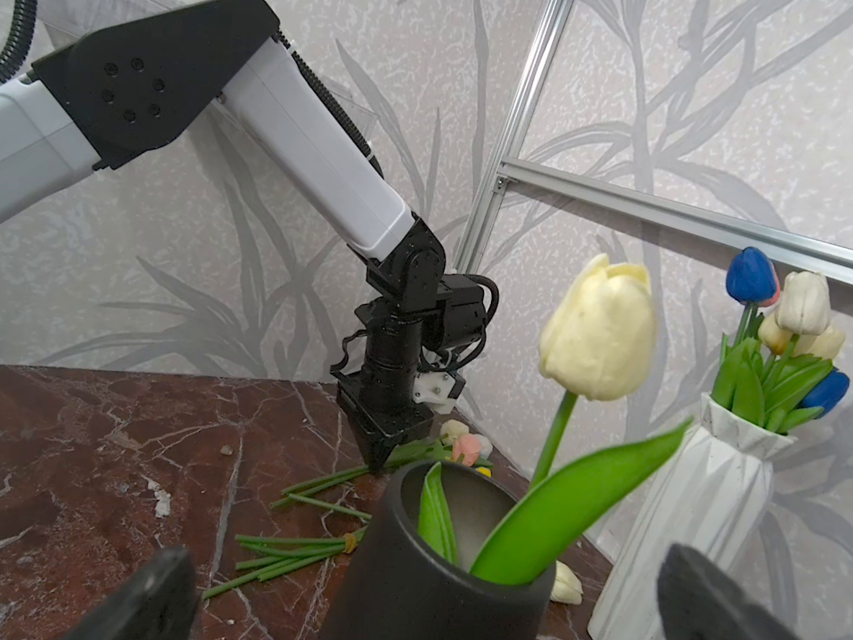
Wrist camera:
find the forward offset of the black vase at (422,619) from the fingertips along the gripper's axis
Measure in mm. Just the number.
40
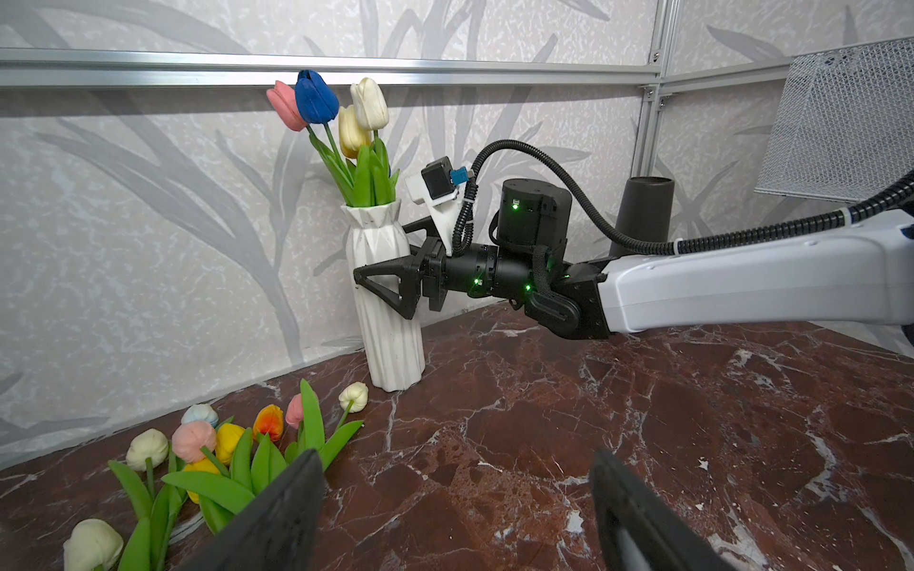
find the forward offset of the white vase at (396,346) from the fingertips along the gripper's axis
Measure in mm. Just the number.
285
